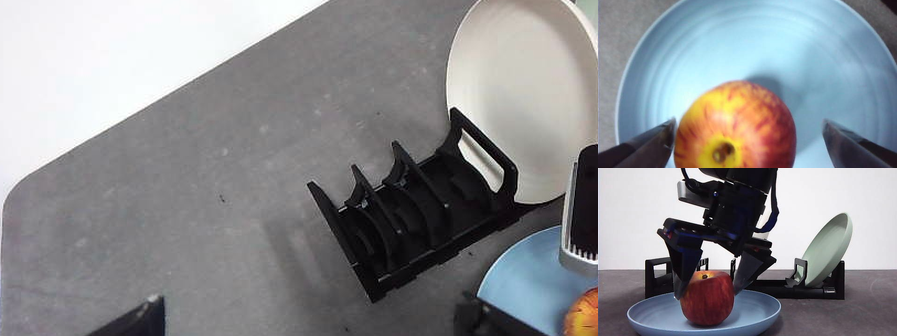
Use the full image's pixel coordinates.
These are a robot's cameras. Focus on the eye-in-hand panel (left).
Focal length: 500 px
How far apart sideways are the gripper tips and the cream-white plate located at (524,83), and in what direction?
right: 20.3 cm
From the tips of the fingers, how far forward along the approach axis is the cream-white plate located at (524,83)?
about 37.8 cm
